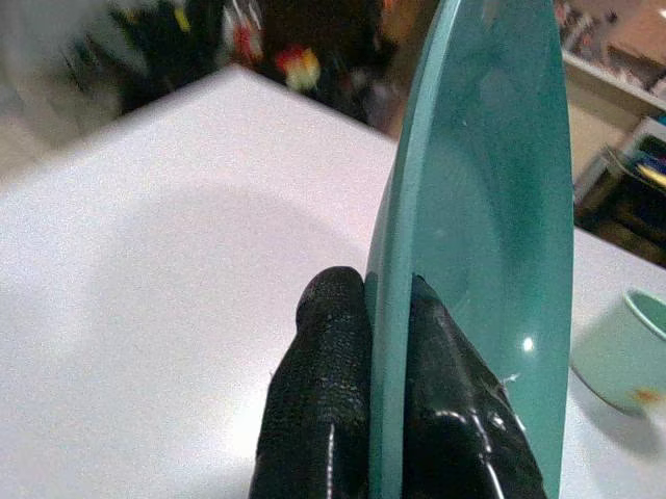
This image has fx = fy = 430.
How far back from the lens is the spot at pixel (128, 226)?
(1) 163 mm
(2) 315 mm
2
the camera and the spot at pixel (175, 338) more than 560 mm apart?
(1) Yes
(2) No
2
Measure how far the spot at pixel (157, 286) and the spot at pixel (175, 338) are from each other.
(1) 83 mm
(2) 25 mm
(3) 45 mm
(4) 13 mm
3
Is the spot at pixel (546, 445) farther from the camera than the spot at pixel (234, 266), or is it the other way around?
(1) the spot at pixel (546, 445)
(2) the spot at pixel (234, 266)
2
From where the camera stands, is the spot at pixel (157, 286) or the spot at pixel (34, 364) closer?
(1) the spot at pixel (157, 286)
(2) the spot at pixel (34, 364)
2
